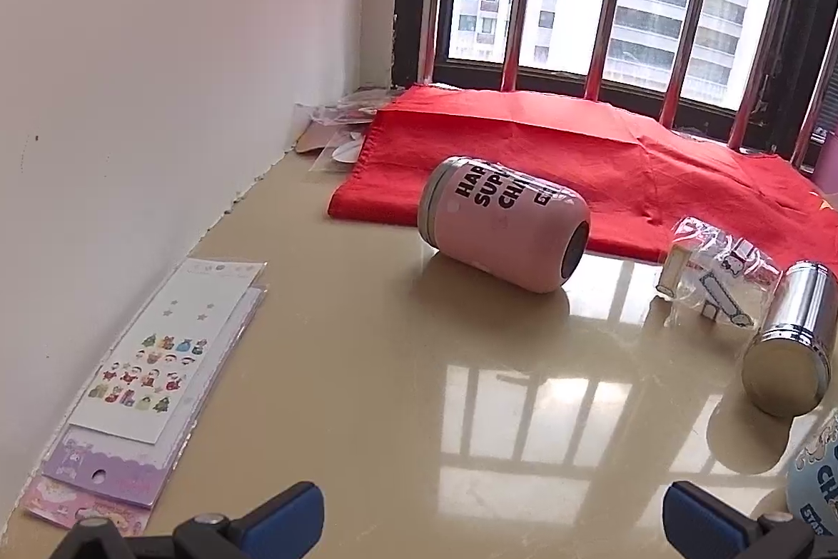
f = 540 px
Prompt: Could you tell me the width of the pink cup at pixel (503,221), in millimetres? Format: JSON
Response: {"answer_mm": 75}

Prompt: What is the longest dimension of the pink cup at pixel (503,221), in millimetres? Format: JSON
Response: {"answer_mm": 123}

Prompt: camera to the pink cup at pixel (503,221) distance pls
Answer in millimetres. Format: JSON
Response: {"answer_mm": 353}

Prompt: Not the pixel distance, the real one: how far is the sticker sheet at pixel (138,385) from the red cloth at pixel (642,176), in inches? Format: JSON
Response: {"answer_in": 20.0}

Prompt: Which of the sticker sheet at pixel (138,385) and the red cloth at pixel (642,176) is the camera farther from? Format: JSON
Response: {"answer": "red cloth"}

